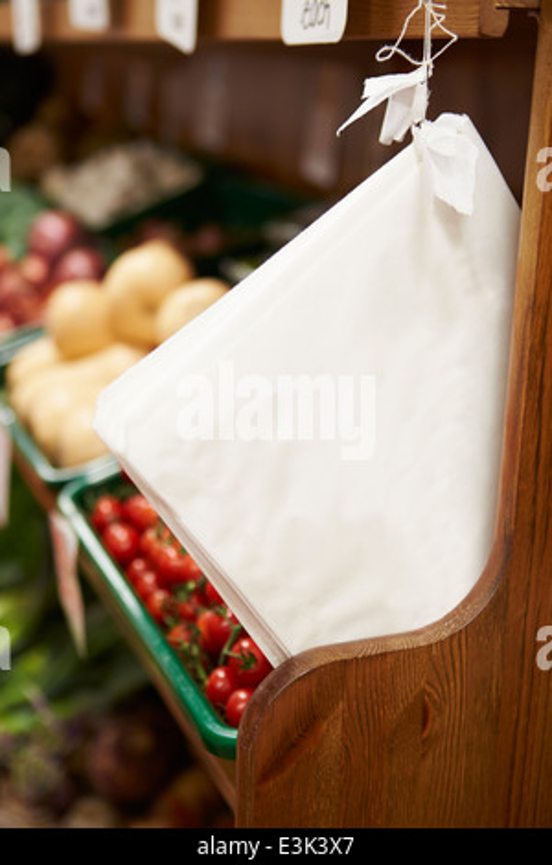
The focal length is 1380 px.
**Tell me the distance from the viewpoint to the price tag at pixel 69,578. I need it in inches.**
Approximately 42.9 inches.

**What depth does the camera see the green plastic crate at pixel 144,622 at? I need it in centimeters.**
Approximately 91.4 centimeters.

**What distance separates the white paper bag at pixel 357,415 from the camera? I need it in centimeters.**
Approximately 73.9 centimeters.

